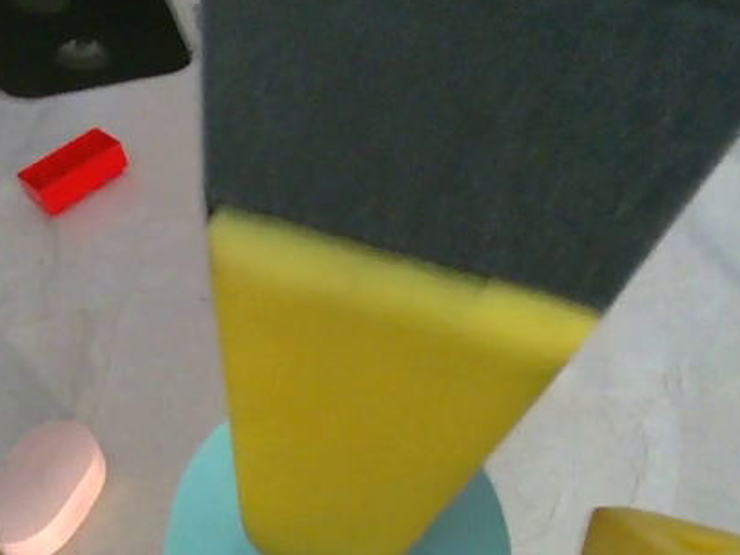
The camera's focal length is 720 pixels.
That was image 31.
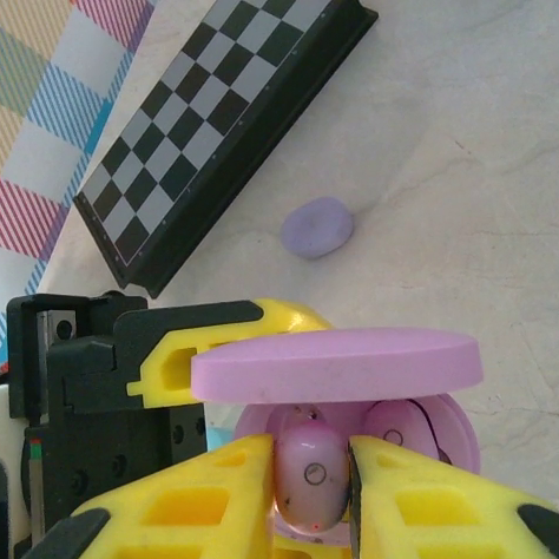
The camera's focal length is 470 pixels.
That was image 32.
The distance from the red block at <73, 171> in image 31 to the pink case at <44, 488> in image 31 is 22.2 centimeters.
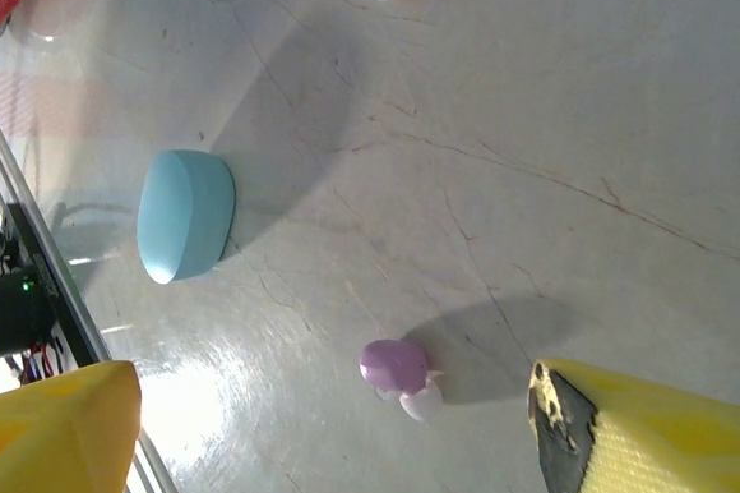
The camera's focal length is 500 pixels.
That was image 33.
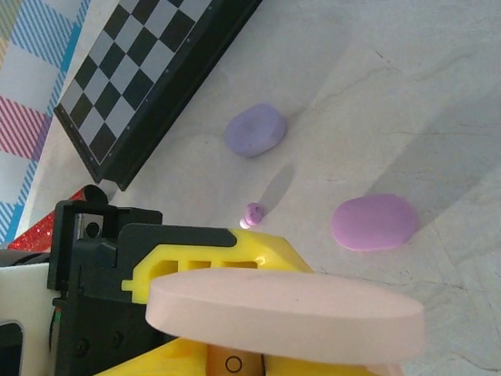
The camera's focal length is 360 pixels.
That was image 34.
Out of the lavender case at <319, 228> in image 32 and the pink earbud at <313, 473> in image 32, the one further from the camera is the lavender case.
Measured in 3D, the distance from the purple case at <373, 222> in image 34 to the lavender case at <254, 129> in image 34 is 14.0 centimeters.
